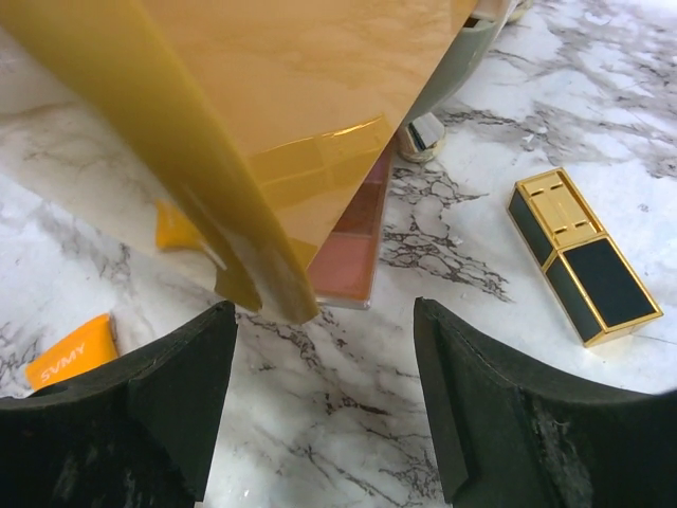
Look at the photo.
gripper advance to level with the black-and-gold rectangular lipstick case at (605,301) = 0.7 centimeters
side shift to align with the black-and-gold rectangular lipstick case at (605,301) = right: 10.7 centimeters
